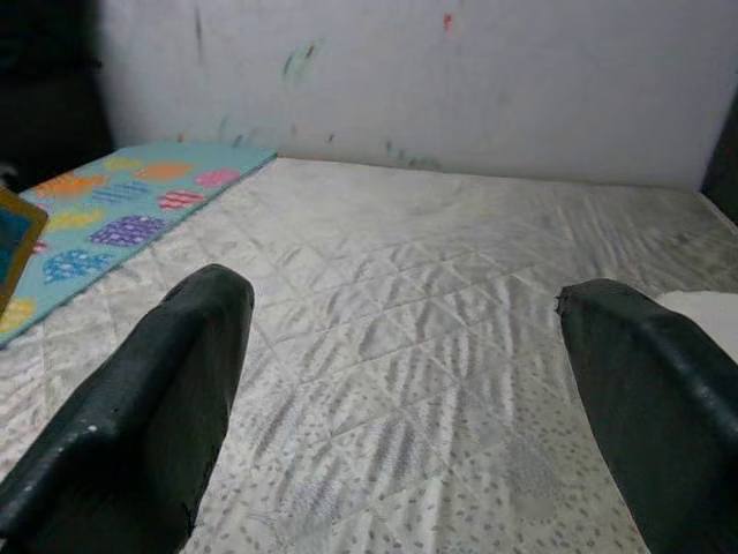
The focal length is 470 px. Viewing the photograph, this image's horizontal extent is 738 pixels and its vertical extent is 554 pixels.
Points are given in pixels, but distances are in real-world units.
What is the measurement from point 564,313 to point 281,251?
0.871m

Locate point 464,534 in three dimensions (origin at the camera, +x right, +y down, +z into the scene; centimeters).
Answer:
(9.2, 25.6, 45.4)

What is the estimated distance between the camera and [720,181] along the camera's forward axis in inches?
44.08

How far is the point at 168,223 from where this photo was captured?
1060 mm

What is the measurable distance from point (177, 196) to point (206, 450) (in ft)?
3.998

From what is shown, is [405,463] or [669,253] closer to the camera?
[405,463]

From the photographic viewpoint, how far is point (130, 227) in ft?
3.415

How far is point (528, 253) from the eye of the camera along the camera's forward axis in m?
0.943

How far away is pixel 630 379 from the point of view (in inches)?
3.02

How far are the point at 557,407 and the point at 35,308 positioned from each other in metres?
0.828

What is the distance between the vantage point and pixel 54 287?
83.5cm

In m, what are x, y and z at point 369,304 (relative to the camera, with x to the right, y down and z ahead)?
(0.001, 0.056, 0.786)

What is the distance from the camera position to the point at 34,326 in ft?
2.451

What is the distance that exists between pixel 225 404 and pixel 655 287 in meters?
0.924

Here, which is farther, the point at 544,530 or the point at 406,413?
the point at 406,413

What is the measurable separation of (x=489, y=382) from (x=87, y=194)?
43.28 inches

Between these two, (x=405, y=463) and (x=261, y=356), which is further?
(x=261, y=356)

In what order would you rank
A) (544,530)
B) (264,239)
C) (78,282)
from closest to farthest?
(544,530)
(78,282)
(264,239)

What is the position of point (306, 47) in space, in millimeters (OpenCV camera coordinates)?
(-178, -630, 1327)

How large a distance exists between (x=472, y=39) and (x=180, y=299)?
1.317 metres

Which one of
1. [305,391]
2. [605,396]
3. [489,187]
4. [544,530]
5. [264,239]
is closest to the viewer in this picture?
[605,396]

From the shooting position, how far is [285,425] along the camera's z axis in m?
0.568

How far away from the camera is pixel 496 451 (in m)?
0.538
